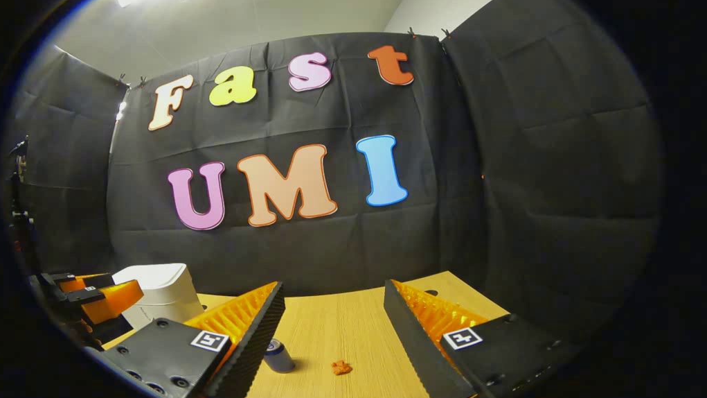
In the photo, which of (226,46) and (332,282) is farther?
(226,46)

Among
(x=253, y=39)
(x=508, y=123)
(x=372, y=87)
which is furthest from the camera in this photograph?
(x=253, y=39)

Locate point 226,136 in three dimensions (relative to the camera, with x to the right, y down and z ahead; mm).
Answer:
(-541, -315, 846)

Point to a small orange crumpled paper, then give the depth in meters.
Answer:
[341, 367], 0.406 meters

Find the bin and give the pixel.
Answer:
(159, 285)

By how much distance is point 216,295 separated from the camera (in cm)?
83.0

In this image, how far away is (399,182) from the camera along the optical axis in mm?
980

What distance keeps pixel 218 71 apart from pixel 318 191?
86.7 cm

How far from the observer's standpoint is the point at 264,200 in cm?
90.4

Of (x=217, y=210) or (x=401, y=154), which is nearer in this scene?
(x=217, y=210)

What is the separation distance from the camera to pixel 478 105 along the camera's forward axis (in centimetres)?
94.6

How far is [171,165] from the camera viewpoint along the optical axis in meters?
0.747

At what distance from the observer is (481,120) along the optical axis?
3.148ft

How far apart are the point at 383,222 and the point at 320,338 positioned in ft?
1.924

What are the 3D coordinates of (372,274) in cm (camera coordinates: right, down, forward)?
(9.2, 37.6, 96.5)

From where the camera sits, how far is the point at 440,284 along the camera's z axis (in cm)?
82.9

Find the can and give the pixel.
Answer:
(278, 355)

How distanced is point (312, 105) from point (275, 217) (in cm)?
58.8

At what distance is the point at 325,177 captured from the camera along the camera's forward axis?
945mm

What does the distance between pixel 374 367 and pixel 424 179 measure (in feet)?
2.777
